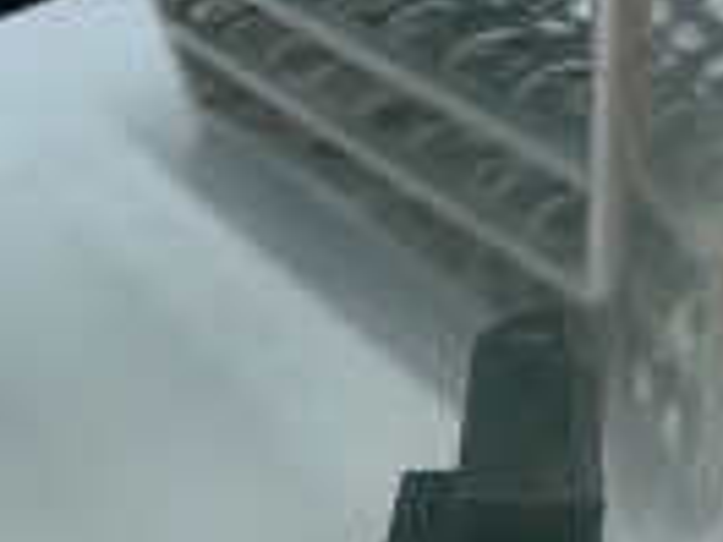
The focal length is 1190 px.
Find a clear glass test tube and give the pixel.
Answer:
[714,177]

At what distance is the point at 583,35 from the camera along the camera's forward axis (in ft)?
0.841

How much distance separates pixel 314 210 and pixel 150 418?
0.289ft

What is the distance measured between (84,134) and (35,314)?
95 millimetres

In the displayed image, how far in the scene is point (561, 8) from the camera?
10.58 inches

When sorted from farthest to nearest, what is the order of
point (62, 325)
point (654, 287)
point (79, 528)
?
point (62, 325) → point (79, 528) → point (654, 287)

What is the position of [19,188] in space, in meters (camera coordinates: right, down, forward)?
(-0.104, -0.024, 0.405)

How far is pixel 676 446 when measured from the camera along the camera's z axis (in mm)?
84

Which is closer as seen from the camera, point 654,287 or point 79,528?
point 654,287

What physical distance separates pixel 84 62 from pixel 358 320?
0.201 metres

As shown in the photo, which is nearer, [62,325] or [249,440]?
[249,440]

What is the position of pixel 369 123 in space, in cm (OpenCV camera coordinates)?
(0.4, -3.5, 29.7)

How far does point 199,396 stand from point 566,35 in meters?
0.126

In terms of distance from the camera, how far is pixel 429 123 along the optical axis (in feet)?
0.919

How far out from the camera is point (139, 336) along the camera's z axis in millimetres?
331

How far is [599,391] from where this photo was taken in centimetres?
8.6

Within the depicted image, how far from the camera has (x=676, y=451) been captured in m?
0.084

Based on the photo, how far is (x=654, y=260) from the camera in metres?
0.077
